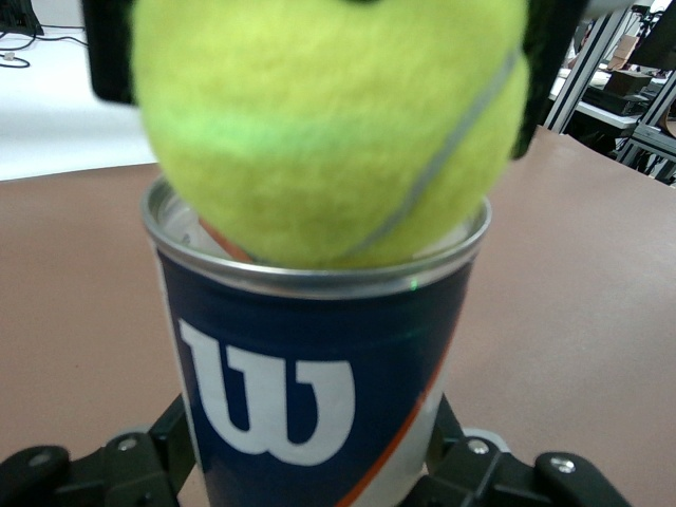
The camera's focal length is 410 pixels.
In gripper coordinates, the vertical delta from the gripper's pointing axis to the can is 47mm up.
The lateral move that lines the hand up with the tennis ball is 9mm right.
